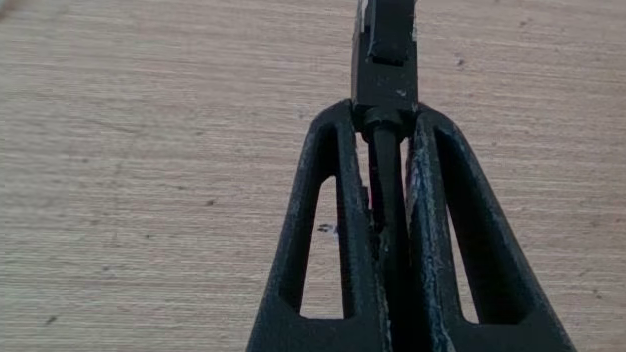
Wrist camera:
**Question:** Next: the spot at pixel 198,297 or the spot at pixel 436,102, which is closer to the camera?
**Answer:** spot at pixel 198,297

**Question:** distance from camera to the spot at pixel 326,127? Report lengths in centimetres. Number only.
**Answer:** 11.0

**Question:** Checking: how far is the spot at pixel 608,347 from the spot at pixel 72,93? Report lengths in centimetres. Number only.
**Answer:** 16.0

**Question:** Based on this photo, what's the distance between the spot at pixel 537,204 and the spot at pixel 281,97? Report lengths in centimetres. Number only.
**Answer:** 8.0

**Question:** Depth reading at the spot at pixel 72,93? Report lengths in centimetres. Number only.
**Answer:** 18.0

**Question:** Depth estimate for the spot at pixel 537,204, please. Report lengths in centimetres. Number only.
**Answer:** 18.6

**Question:** How far away from the viewer does the spot at pixel 608,347 sit? Report lengths in centimetres. Number only.
**Answer:** 17.1

